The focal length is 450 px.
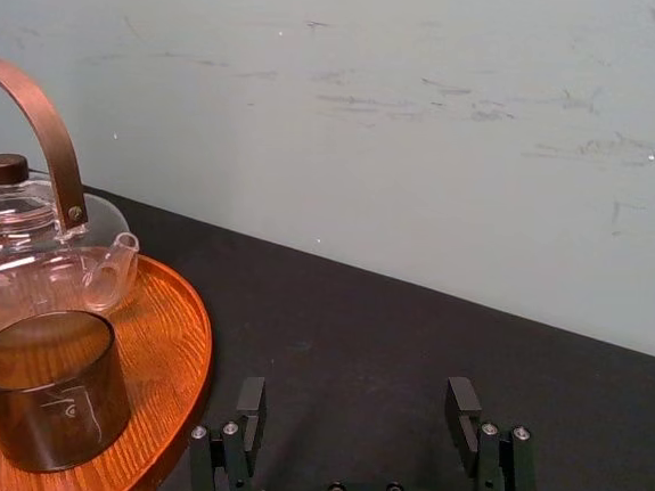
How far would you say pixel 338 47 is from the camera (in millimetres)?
387

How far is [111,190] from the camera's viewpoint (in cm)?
60.5

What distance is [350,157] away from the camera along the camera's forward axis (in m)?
0.420

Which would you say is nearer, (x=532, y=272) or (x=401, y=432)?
(x=401, y=432)

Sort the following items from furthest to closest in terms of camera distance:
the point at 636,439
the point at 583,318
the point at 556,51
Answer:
the point at 583,318 > the point at 556,51 > the point at 636,439

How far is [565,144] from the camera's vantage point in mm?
335

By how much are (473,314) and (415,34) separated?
239 mm

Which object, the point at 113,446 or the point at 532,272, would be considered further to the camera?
the point at 532,272

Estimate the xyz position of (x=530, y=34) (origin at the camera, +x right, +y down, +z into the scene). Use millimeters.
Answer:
(146, -152, 321)

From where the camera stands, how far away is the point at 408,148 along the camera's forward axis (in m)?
0.391

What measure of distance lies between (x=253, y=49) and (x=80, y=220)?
227mm

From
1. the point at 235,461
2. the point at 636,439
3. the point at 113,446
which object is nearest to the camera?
the point at 235,461

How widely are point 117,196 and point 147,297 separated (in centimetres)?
26.6

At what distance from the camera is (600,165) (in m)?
0.329

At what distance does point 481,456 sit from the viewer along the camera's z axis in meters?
0.143

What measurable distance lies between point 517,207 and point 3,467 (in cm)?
38.4

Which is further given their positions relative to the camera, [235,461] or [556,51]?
[556,51]

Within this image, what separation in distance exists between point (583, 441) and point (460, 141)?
23.6 cm

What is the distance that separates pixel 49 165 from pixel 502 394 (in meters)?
0.334

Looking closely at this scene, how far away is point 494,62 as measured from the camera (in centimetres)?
33.7

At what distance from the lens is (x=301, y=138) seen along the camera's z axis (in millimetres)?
437

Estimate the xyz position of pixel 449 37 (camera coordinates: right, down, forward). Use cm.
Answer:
(9.4, -16.1, 34.5)

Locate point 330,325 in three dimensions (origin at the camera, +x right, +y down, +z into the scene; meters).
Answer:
(0.003, 0.066, 0.370)
